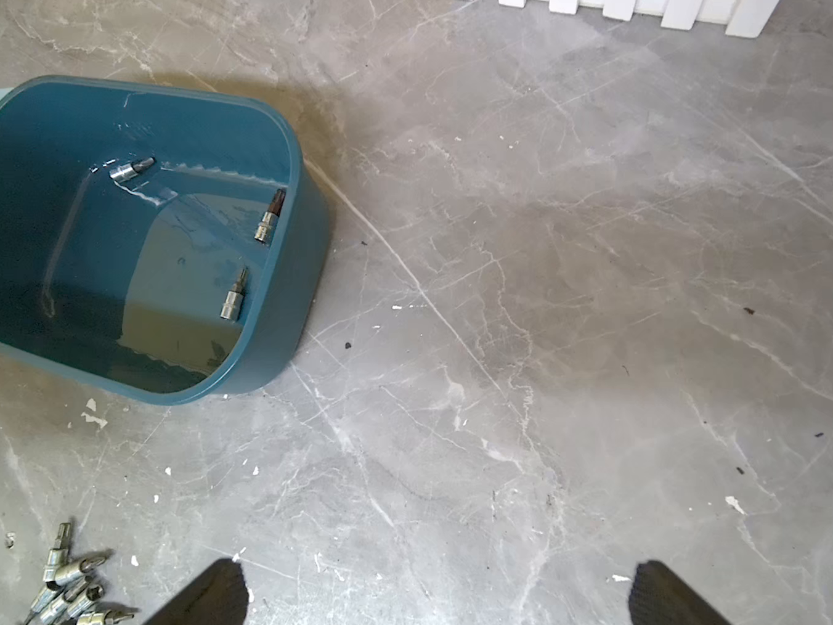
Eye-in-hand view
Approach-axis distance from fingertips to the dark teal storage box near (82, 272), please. 24.5 centimeters.
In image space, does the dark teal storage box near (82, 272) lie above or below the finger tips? Above.
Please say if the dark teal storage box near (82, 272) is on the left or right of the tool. Left.
